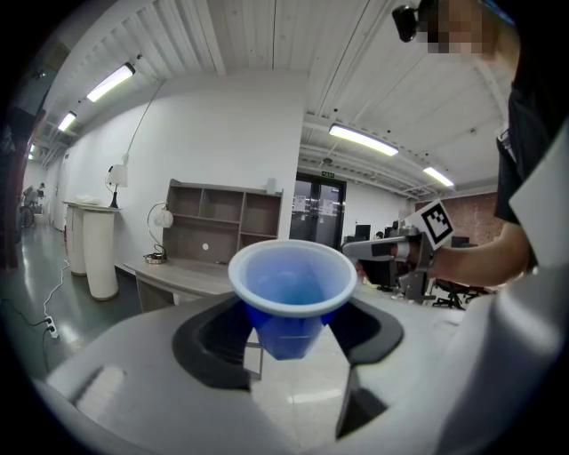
- In three-dimensional space, how far apart are pixel 305,207 and pixel 281,226? (in cm) No need to be exact.
- 254 cm
- In three-dimensional space, how far apart are pixel 347,122 and pixel 364,235? (in cm) No need to be exact.
- 237 cm
- In three-dimensional space, how far apart are pixel 211,268 and pixel 401,238? (in cm) No need to be exact.
- 99 cm
